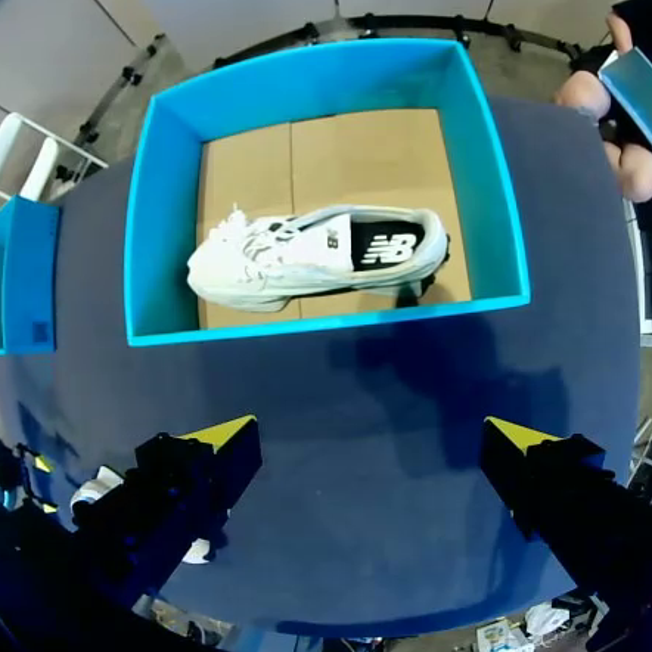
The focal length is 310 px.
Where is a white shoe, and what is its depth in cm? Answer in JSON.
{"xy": [254, 264], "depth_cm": 28.5}
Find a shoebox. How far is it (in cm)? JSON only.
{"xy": [300, 87], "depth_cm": 30.4}
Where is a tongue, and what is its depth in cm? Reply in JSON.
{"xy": [323, 245], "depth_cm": 26.9}
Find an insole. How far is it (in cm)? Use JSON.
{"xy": [382, 245], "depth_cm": 32.7}
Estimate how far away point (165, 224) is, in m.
0.301
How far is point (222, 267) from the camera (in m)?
0.298
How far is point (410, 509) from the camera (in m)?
0.367
